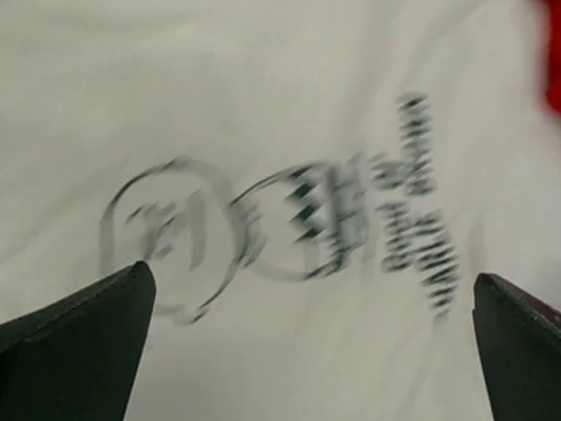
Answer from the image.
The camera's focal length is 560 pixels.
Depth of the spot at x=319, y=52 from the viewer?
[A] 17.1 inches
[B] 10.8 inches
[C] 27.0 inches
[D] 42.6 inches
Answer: [A]
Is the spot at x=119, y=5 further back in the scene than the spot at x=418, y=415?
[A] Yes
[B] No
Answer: [B]
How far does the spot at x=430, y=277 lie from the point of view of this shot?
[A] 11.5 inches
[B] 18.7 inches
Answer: [B]
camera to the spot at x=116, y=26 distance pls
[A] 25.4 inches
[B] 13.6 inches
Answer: [B]
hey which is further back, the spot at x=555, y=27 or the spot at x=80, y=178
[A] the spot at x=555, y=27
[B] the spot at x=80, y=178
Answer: [A]
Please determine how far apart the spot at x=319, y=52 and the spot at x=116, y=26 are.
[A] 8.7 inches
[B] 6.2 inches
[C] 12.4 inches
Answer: [B]
